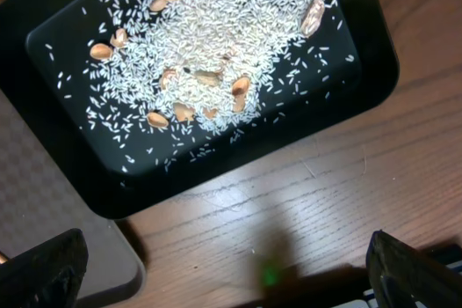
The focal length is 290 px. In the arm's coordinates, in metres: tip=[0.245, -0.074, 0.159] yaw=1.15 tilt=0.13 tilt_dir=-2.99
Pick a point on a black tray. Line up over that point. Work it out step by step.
Black tray: at (117, 193)
Where the gripper would land: (237, 129)
Gap right in the image ≈ -0.117 m
Gap up in the image ≈ -0.066 m
Image right, in the arm's axes = (cos(yaw), sin(yaw)) = (cos(1.15), sin(1.15)) = (0.408, 0.913)
Image up, in the arm's axes = (-sin(yaw), cos(yaw)) = (-0.913, 0.408)
Move = gap right × image right + gap up × image up = -0.117 × (0.408, 0.913) + (-0.066) × (-0.913, 0.408) = (0.013, -0.134) m
Goal = tip + move = (0.245, -0.074) + (0.013, -0.134) = (0.258, -0.208) m
Length of the move = √(0.013² + (-0.134)²) = 0.135 m
Lined up before moving (within 0.02 m)? 0.135 ≥ 0.02, so no
